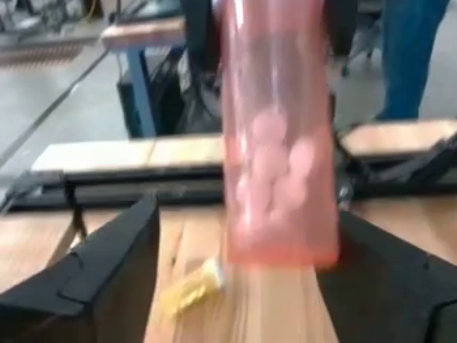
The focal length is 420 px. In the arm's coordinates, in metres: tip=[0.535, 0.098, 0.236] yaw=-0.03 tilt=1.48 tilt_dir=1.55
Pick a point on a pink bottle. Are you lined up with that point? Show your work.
Pink bottle: pixel (278, 131)
Where the gripper would land if lowered straight down: (243, 220)
Offset right in the picture: about 0.011 m
Offset up in the picture: about -0.002 m
Picture right, in the arm's axes = (cos(yaw), sin(yaw)) = (cos(-0.03), sin(-0.03)) = (1.000, -0.030)
Picture up, in the arm's axes = (-sin(yaw), cos(yaw)) = (0.030, 1.000)
Move = offset right * picture right + offset up * picture up = 0.011 * (1.000, -0.030) + (-0.002) * (0.030, 1.000) = (0.011, -0.002) m
Goal = tip + move = (0.535, 0.098) + (0.011, -0.002) = (0.546, 0.096) m
Distance to move = sqrt(0.011^2 + (-0.002)^2) = 0.011 m
Lined up (within 0.02 m)? 0.011 < 0.02, so yes
